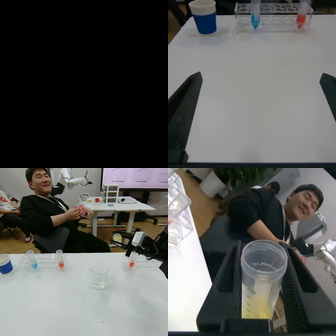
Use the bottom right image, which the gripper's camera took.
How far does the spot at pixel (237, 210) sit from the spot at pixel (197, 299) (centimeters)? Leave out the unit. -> 51
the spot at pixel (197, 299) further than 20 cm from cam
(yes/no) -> yes
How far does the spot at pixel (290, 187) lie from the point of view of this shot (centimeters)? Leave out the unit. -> 351
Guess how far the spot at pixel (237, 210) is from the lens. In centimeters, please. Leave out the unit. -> 74
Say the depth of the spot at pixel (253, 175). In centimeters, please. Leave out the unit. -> 291
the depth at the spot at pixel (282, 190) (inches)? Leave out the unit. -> 136
